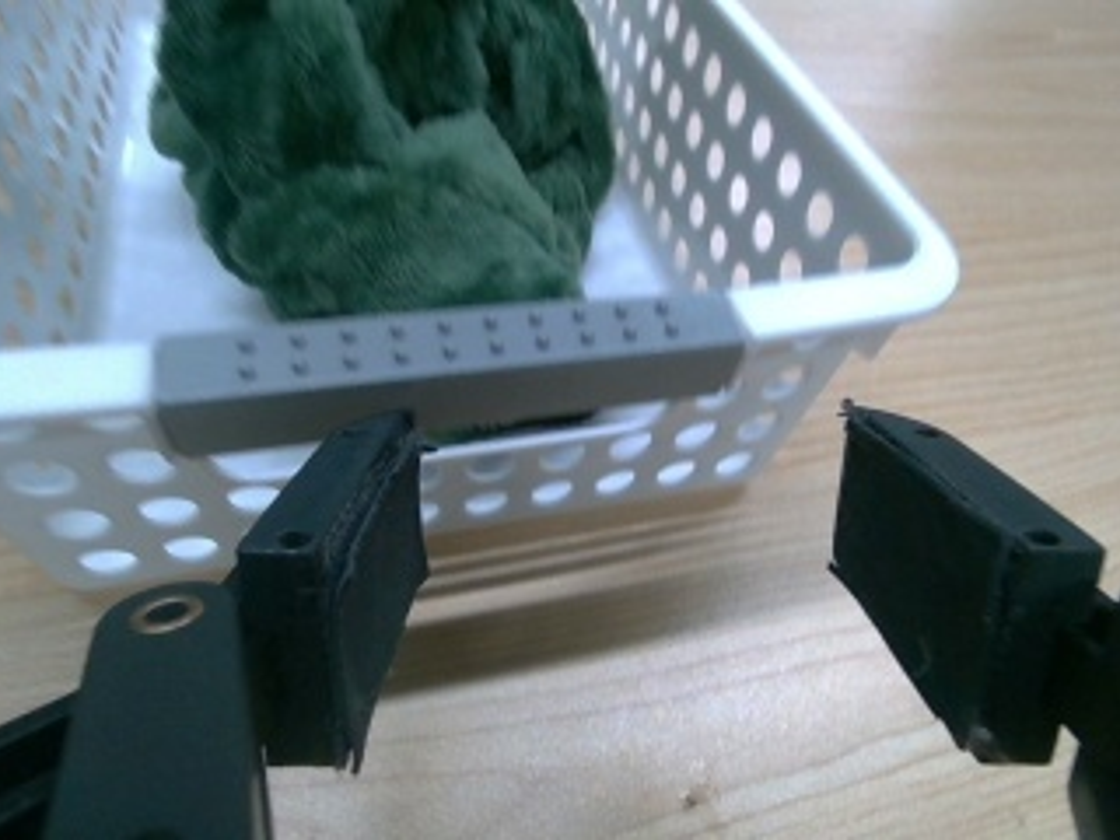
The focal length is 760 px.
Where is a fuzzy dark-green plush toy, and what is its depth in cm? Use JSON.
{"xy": [379, 131], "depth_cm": 14.7}
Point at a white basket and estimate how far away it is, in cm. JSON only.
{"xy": [5, 236], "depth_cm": 15.2}
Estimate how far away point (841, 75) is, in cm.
32.9
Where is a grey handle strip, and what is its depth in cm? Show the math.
Location: (484, 365)
Endpoints: (158, 397), (744, 339)
Size in pixels = √((744 − 158)² + (397 − 339)²) = 589 px
Physical size ≈ 7.9 cm
Distance from the camera = focal length × physical size ÷ size in pixels = 760 × 7.9 ÷ 589 = 10.2 cm
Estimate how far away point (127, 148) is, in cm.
23.0
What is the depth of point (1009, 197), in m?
0.28
